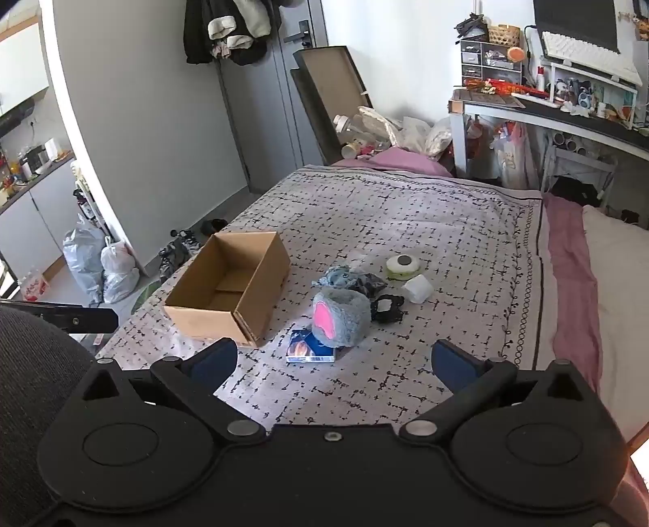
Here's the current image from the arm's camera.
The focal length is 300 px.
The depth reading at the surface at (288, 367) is 43.9 centimetres.
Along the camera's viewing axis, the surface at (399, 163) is 92.6 centimetres out.
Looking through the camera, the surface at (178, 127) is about 145.4 centimetres away.
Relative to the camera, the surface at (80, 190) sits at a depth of 131.1 centimetres.
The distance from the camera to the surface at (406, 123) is 105.1 centimetres.
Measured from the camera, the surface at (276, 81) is 142.9 centimetres away.
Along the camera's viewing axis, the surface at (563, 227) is 54.4 centimetres out.
